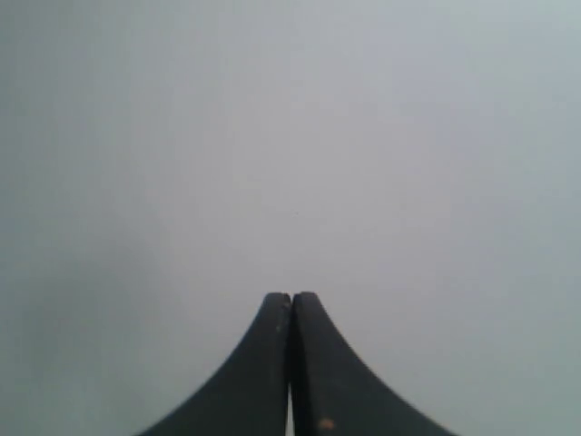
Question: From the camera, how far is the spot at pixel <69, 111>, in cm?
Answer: Roughly 46.2 centimetres from the viewpoint.

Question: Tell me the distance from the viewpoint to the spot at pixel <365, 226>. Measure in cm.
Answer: About 43.9 centimetres.

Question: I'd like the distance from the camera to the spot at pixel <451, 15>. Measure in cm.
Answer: About 45.9 centimetres from the camera.

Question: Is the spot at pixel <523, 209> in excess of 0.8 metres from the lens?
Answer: no

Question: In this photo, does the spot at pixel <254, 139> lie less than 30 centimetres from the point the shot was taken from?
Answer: no

